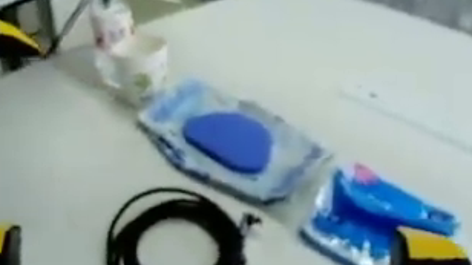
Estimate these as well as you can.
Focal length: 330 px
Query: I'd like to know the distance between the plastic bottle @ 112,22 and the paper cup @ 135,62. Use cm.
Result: 8
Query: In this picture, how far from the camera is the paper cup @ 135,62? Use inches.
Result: 15
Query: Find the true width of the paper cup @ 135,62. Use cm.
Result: 7
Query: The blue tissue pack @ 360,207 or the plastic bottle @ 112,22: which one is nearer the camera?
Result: blue tissue pack
